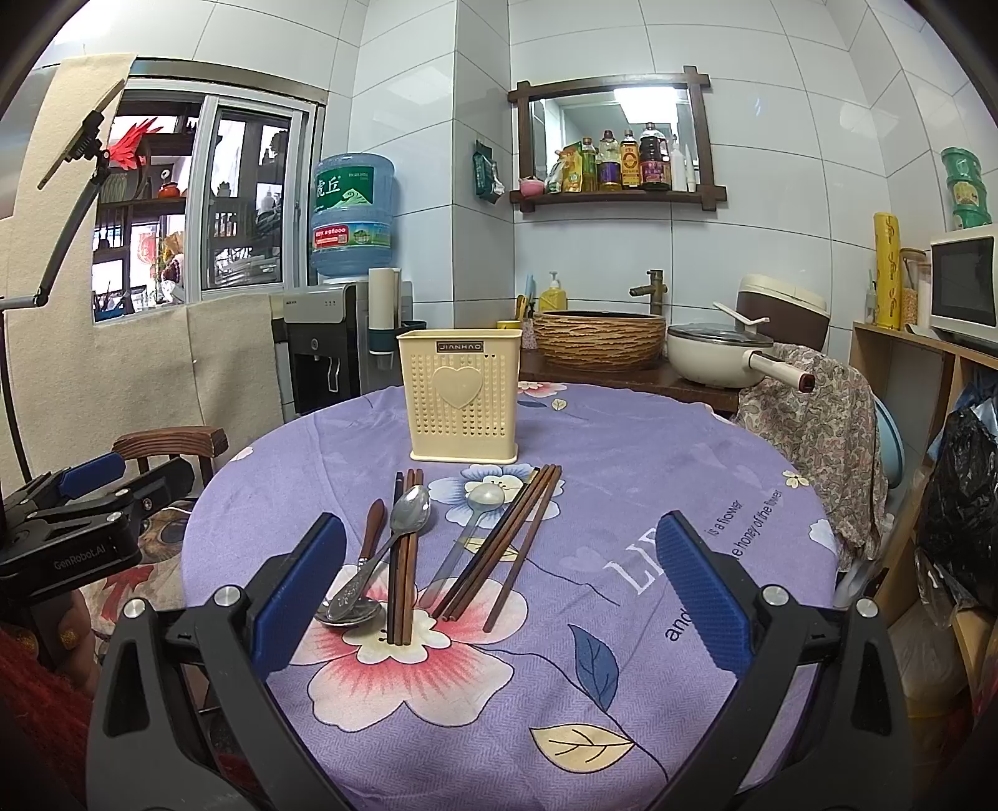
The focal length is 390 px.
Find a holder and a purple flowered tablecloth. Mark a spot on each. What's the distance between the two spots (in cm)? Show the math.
Holder: at (460, 400), depth ~ 44.1 cm
Purple flowered tablecloth: at (624, 450), depth ~ 46.7 cm
Gap in the image plane ~ 21.3 cm
Depth gap = 46.7 - 44.1 = 2.6 cm
Total distance = sqrt(gap in the image plane**2 + depth gap**2) = sqrt(21.3**2 + 2.6**2) = 21.5 cm
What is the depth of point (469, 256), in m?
1.147
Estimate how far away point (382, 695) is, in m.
0.157
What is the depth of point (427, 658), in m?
0.189
